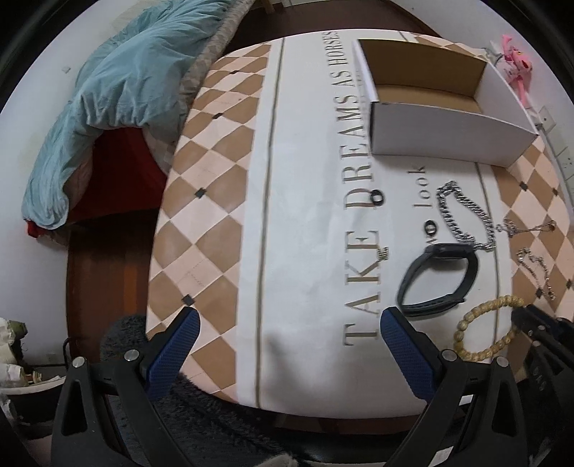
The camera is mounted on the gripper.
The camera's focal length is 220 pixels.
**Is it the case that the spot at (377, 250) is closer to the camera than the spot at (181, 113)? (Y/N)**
Y.

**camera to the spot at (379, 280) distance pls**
Estimated at 16.6 centimetres.

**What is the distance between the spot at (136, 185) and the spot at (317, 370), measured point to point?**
That's roughly 58.8 centimetres.

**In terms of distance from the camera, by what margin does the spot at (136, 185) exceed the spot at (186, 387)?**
by 29.1 centimetres

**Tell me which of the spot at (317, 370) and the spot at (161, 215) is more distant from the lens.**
It would be the spot at (161, 215).

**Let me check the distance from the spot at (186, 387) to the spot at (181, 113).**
roughly 44.5 centimetres

